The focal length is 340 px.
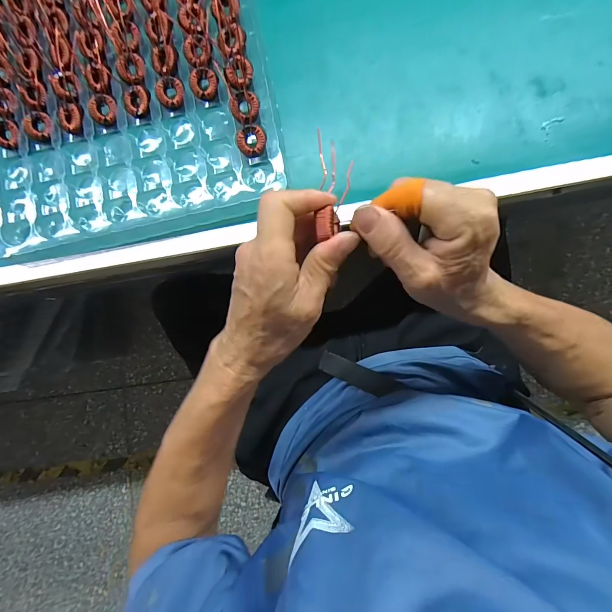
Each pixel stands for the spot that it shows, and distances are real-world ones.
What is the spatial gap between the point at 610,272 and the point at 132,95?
1.238m

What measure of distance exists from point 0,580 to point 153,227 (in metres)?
1.366

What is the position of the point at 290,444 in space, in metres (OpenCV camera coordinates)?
(-0.019, 0.172, 0.416)

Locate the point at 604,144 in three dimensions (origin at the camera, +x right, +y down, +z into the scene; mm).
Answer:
(267, -145, 300)

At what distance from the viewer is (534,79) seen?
30.6 cm

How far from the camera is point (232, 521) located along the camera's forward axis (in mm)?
981

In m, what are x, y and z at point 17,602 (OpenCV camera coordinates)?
(-0.853, 0.875, 0.991)

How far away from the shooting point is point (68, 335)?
2.854ft

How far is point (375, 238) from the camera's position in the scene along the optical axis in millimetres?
205

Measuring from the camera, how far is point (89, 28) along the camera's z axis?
12.95 inches

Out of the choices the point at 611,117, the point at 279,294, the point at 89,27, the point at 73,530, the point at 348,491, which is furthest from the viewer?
the point at 73,530

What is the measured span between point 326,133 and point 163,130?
0.158 meters

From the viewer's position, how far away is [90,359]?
1008 millimetres

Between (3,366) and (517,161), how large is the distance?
0.960 metres

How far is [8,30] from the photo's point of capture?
0.337m

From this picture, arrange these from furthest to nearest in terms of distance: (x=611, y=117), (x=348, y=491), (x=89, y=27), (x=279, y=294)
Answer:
(x=89, y=27) > (x=611, y=117) > (x=348, y=491) > (x=279, y=294)

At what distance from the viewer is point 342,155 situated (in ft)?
1.028

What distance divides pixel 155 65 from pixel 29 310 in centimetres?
65.0

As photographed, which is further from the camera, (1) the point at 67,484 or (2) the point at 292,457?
(1) the point at 67,484

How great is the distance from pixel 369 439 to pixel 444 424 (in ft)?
0.242

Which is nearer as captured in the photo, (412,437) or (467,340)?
(412,437)

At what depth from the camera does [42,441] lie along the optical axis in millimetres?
1075
